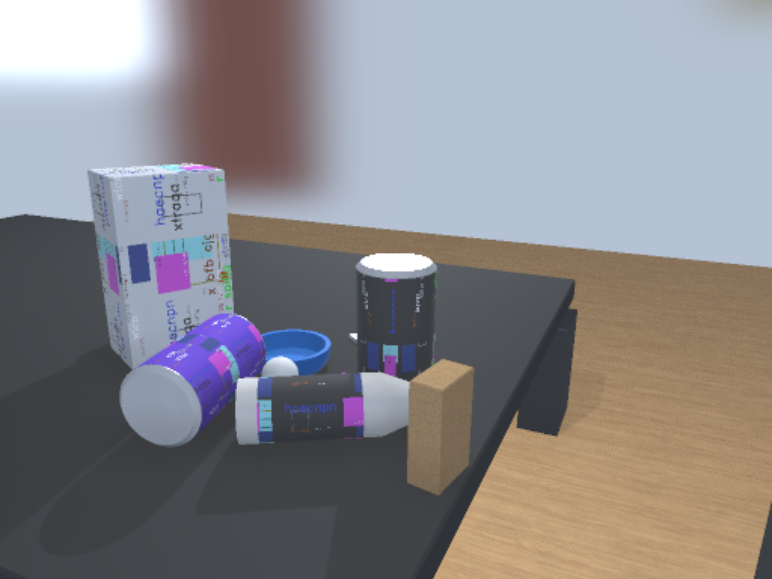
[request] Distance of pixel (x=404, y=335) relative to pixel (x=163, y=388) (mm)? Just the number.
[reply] 183
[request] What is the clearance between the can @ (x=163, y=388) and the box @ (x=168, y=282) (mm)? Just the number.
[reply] 50
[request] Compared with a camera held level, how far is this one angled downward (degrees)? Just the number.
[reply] 17
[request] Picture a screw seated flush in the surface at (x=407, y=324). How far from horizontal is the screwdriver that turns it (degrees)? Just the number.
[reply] 0
